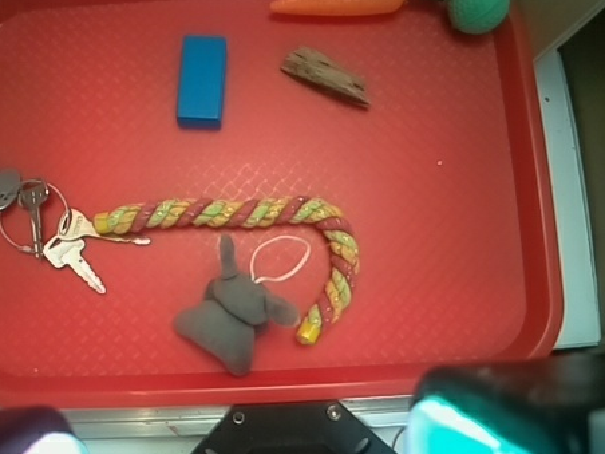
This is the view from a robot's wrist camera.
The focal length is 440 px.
Prompt: Say someone nudges the blue block at (201, 81) straight away from the middle of the picture. Would it slide left or right? Format: JSON
Response: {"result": "left"}

Prompt: If I push the blue block at (201, 81) from its right side, will it move away from the centre or toward the centre of the photo? Format: JSON
Response: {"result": "away from the centre"}

